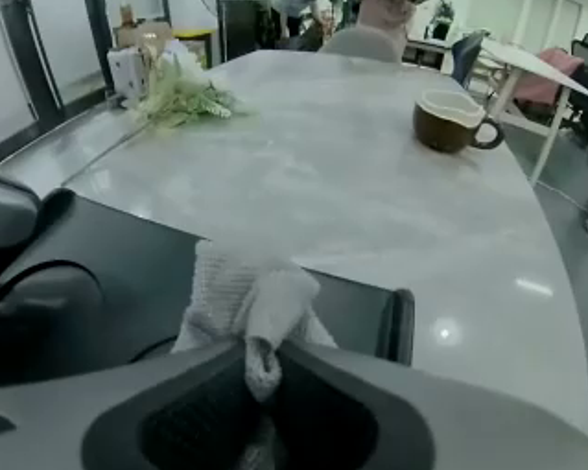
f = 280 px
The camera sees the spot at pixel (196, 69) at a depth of 35.0cm.
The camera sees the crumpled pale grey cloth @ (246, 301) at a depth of 11.1cm.
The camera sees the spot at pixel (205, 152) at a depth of 34.2cm.
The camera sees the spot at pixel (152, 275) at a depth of 13.7cm.
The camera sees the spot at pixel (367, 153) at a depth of 35.7cm.
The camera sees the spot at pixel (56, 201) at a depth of 16.1cm.
